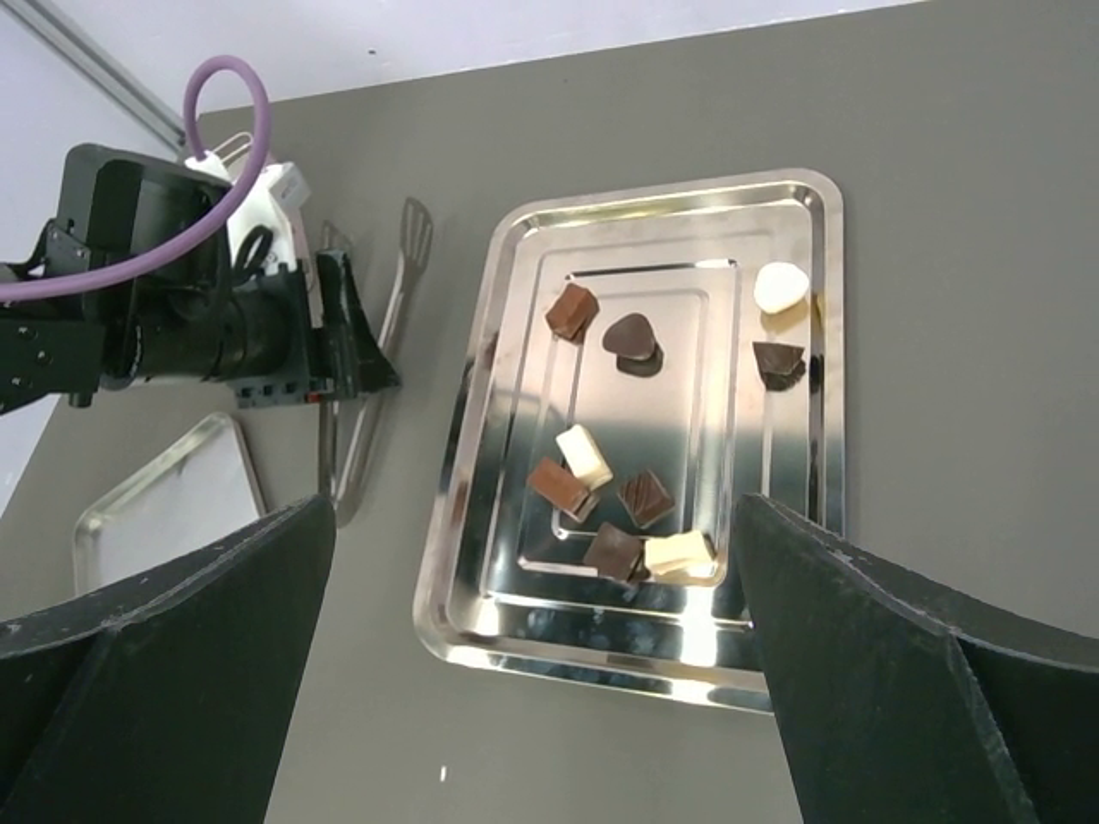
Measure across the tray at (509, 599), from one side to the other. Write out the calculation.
Real size ≈ 26.2 cm
Opposite edges: (460, 388), (842, 451)
Size in the image = √((842 − 460)² + (451 − 388)²) = 387 px
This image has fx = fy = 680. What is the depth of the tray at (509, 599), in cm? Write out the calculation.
Distance = focal length × real size / size in the image = 680 × 26.2 / 387 = 46.0 cm
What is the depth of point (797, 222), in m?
0.45
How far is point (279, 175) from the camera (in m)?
0.42
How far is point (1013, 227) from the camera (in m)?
0.40
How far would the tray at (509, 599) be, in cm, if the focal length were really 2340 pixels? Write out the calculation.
Distance = focal length × real size / size in the image = 2340 × 26.2 / 387 = 158.4 cm
